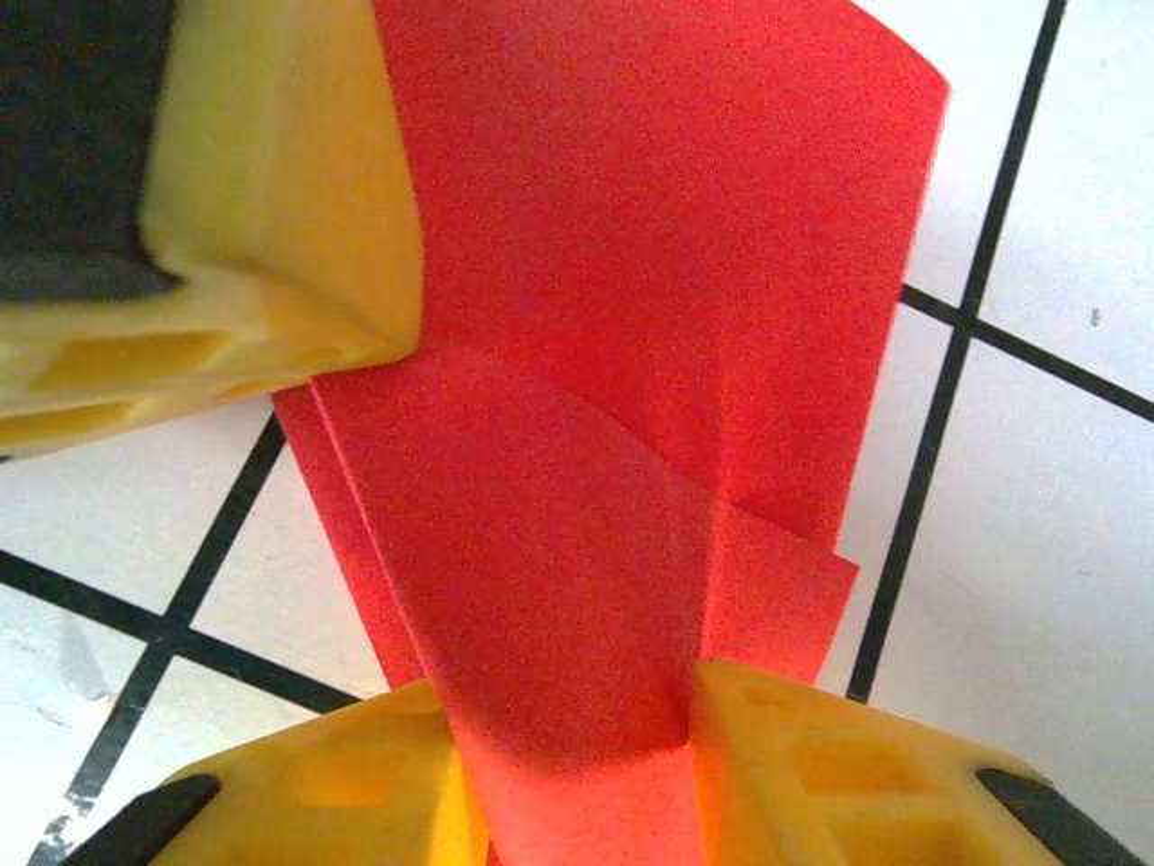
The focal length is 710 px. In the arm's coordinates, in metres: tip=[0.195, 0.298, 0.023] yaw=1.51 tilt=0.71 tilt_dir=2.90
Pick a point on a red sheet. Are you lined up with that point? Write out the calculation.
Red sheet: pixel (586, 497)
Where the gripper would land, going straight down: (592, 703)
Error right in the picture: about -0.001 m
Error up in the picture: about 0.027 m
Picture right, in the arm's axes = (cos(yaw), sin(yaw)) = (cos(1.51), sin(1.51)) = (0.061, 0.998)
Picture up, in the arm's axes = (-sin(yaw), cos(yaw)) = (-0.998, 0.061)
Move = error right * picture right + error up * picture up = -0.001 * (0.061, 0.998) + 0.027 * (-0.998, 0.061) = (-0.027, 0.001) m
Goal = tip + move = (0.195, 0.298) + (-0.027, 0.001) = (0.168, 0.299) m
Length of the move = sqrt((-0.027)^2 + 0.001^2) = 0.027 m
Lined up (within 0.02 m)? 0.027 >= 0.02, so no
